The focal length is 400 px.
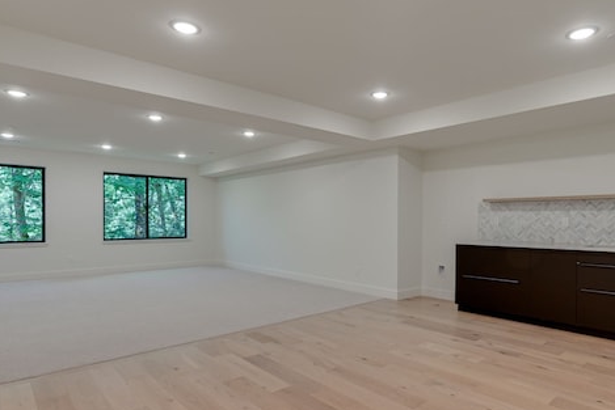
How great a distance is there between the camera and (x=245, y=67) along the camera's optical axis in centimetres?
377

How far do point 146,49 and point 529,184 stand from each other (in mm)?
4503

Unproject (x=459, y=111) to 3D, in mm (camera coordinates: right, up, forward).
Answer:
(1732, 1050, 4420)

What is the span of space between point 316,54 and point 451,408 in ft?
9.39

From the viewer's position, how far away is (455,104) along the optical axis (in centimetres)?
447

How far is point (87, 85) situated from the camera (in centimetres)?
355

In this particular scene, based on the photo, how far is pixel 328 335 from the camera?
13.2 feet

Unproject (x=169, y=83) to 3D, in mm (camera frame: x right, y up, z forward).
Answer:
(-1238, 1105, 3841)

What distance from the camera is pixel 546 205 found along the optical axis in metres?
4.72

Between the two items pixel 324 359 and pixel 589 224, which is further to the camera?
pixel 589 224

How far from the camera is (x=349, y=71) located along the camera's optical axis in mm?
3739

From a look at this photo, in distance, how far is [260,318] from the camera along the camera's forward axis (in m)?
4.77

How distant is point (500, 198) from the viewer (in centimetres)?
509

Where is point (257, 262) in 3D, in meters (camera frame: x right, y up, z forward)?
(-1.08, -1.30, 8.94)

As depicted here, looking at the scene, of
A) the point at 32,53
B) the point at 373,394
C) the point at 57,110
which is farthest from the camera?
the point at 57,110

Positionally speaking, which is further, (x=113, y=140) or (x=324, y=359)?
(x=113, y=140)

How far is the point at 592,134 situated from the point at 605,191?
0.68m

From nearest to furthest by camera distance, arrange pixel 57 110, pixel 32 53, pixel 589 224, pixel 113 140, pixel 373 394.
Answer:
pixel 373 394 < pixel 32 53 < pixel 589 224 < pixel 57 110 < pixel 113 140

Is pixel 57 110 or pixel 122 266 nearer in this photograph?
pixel 57 110

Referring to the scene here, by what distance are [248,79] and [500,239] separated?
3.76 metres

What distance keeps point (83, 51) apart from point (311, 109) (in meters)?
2.32

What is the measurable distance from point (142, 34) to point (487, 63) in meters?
2.80

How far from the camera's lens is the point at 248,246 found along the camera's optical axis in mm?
9282
